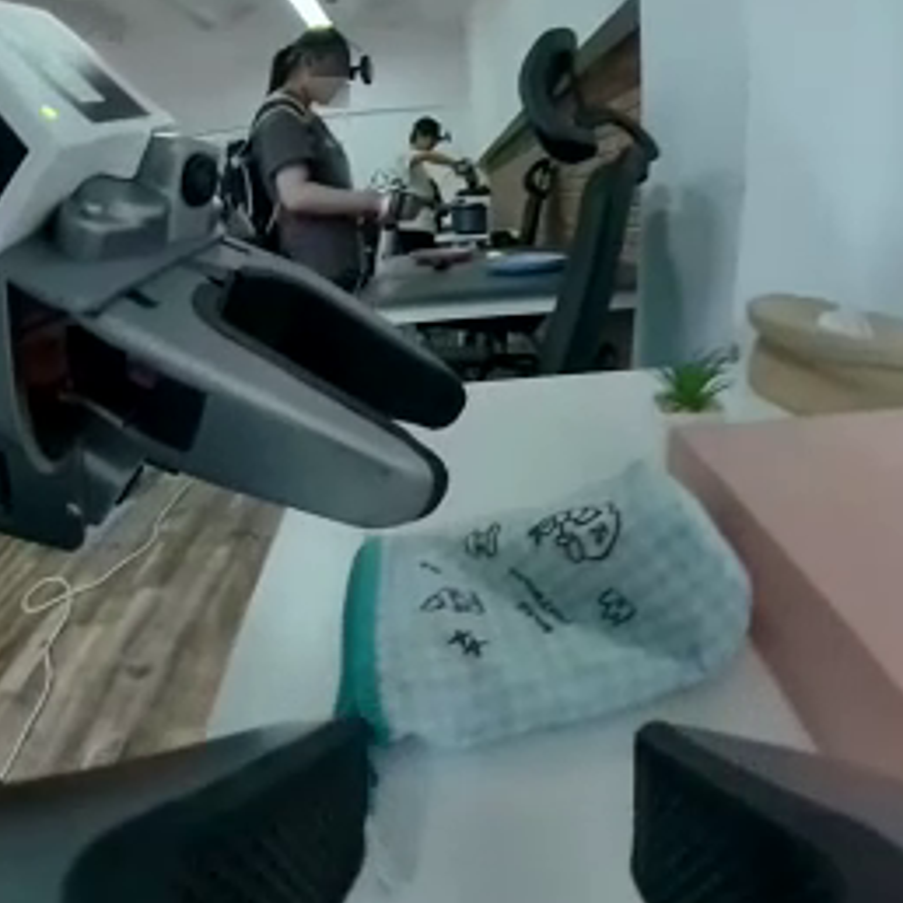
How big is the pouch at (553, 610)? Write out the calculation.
Real span ≈ 16.6 cm
Edges: (343, 670), (738, 559)
Span in the image = √((738 - 343)² + (670 - 559)²) = 410 px
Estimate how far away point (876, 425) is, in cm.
29.8
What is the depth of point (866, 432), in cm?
28.9
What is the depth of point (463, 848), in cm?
15.7
